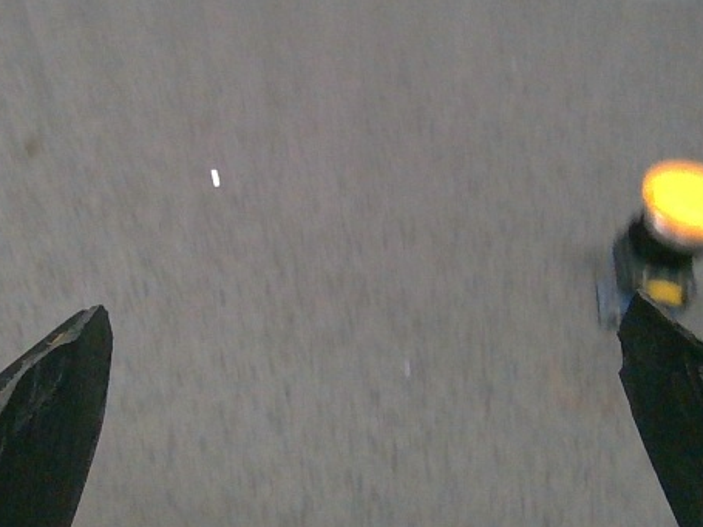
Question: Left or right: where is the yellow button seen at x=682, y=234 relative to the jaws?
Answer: Hmm, right.

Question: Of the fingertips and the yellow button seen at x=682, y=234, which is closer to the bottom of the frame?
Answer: The fingertips are nearer the bottom of the frame than the yellow button seen at x=682, y=234.

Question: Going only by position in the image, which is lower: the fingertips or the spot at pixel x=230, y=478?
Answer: The spot at pixel x=230, y=478 is lower in the image.

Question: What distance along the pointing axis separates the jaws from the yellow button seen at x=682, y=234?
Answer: Around 0.123 meters to go.

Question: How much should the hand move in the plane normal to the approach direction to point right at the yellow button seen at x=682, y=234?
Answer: It's 0.143 meters to the right and 0.066 meters down.

